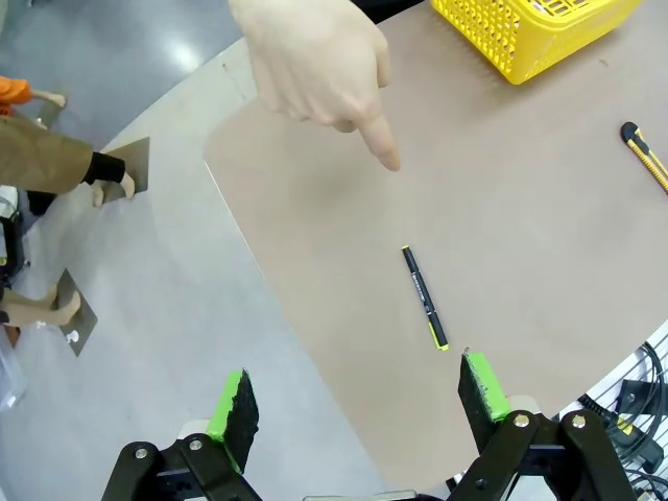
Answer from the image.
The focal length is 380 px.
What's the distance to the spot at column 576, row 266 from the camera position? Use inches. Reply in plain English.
In this image, the depth of the spot at column 576, row 266 is roughly 16.0 in.
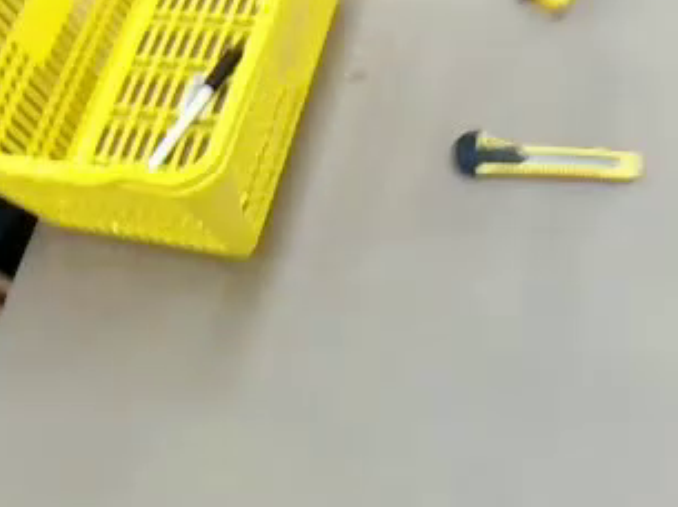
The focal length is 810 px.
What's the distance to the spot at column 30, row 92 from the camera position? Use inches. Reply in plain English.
In this image, the depth of the spot at column 30, row 92 is roughly 24.1 in.
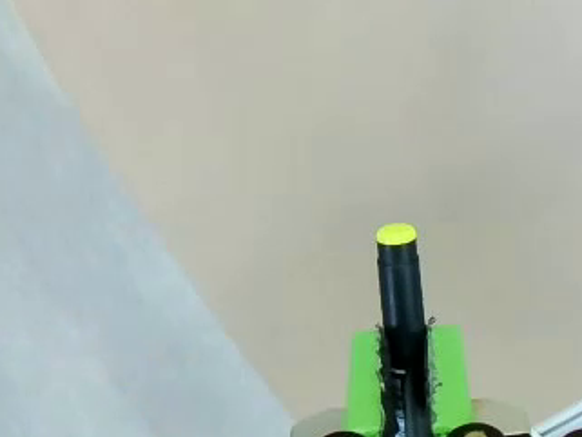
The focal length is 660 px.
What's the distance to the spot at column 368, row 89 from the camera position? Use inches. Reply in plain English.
In this image, the depth of the spot at column 368, row 89 is roughly 16.3 in.
